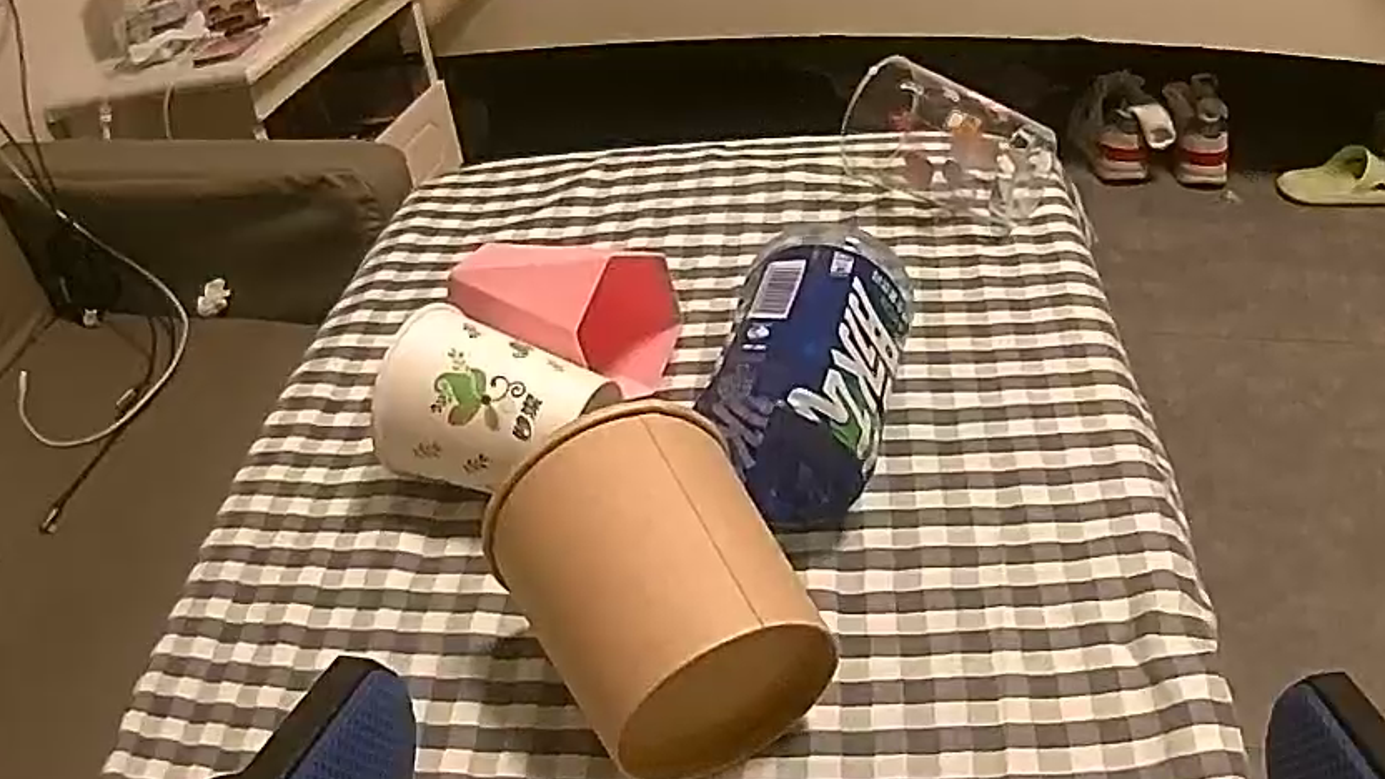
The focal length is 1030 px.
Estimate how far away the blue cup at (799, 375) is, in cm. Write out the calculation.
Actual span ≈ 6.0 cm
Edges: (722, 356), (886, 398)
Span in the image = √((886 − 722)² + (398 − 356)²) = 169 px
Distance = focal length × actual span / span in the image = 1030 × 6.0 / 169 = 36.6 cm
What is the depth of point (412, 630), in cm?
34.4
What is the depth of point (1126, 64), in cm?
159.8
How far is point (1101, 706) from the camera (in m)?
0.310
